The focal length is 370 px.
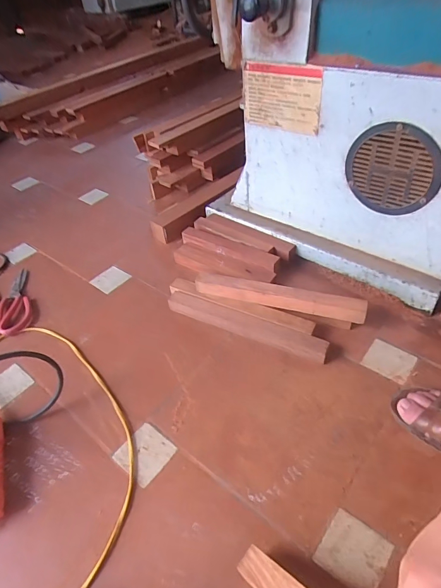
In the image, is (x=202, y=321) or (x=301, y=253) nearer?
(x=202, y=321)

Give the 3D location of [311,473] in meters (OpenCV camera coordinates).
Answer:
(0.132, 0.261, 0.542)

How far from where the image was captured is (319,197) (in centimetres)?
80.0

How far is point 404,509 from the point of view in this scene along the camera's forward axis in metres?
0.501

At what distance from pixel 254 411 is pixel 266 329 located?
6.26 inches

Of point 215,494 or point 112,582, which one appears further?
point 215,494

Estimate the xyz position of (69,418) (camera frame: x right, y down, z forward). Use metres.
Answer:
(-0.262, 0.216, 0.642)

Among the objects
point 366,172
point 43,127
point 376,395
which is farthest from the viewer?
point 43,127

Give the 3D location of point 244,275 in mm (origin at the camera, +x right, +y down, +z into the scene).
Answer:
(55, -42, 842)

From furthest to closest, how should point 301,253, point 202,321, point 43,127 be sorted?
1. point 43,127
2. point 301,253
3. point 202,321

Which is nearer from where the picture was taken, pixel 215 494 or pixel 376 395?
pixel 215 494

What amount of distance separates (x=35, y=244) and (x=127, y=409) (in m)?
0.645

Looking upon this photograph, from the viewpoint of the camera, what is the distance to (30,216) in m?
1.167

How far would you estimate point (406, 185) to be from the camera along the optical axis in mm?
655

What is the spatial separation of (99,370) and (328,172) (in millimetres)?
596

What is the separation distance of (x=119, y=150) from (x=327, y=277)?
1.084m

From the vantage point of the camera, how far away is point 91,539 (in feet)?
1.655

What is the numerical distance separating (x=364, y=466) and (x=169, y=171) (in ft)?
3.210

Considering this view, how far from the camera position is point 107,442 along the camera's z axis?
602 millimetres

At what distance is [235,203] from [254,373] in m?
0.493

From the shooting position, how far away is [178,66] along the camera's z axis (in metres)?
2.513

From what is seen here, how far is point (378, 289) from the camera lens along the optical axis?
30.67 inches

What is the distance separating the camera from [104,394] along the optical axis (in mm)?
669
